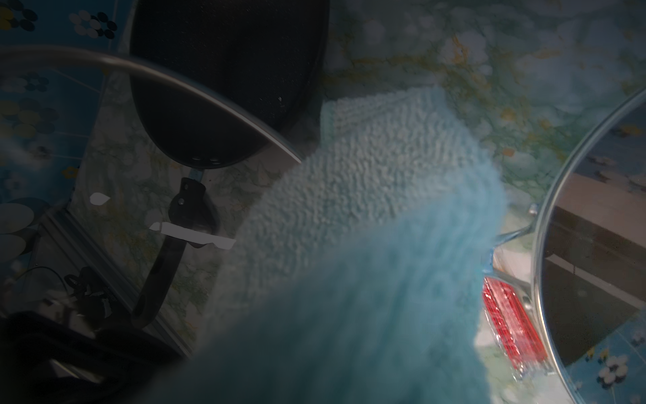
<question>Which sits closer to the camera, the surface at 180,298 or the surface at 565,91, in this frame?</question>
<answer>The surface at 565,91.</answer>
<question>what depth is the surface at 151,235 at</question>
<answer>0.43m.</answer>
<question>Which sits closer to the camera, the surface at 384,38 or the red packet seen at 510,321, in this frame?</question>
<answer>The red packet seen at 510,321.</answer>
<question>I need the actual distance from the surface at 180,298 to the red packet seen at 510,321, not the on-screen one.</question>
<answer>0.50m.</answer>
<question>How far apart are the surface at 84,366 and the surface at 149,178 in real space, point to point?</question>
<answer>0.42m.</answer>
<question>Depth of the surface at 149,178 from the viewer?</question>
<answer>0.43m.</answer>
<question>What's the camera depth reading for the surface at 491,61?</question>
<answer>0.26m.</answer>
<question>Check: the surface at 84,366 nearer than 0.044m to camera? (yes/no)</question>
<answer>No.</answer>
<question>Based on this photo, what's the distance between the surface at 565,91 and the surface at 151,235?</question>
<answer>0.65m.</answer>
